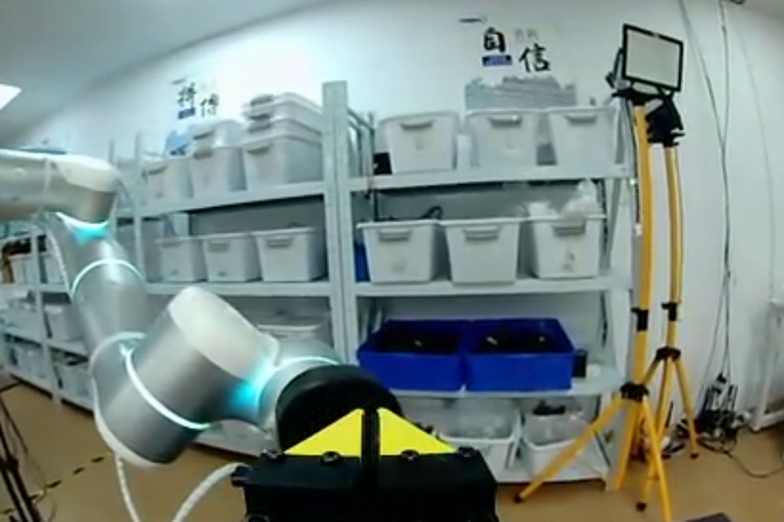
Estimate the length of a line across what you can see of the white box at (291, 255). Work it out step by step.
True size ≈ 23.2 cm
Endpoints: (289, 228), (293, 281)
Apparent size = √((293 − 289)² + (281 − 228)²) = 53 px
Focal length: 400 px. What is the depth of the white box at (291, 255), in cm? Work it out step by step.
Distance from the camera = focal length × true size / apparent size = 400 × 23.2 / 53 = 175.1 cm
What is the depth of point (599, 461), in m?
1.45
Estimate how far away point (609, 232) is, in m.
1.61
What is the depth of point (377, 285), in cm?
156.8
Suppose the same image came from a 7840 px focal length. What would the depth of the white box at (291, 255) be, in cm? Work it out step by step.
Distance from the camera = focal length × true size / apparent size = 7840 × 23.2 / 53 = 3431.8 cm
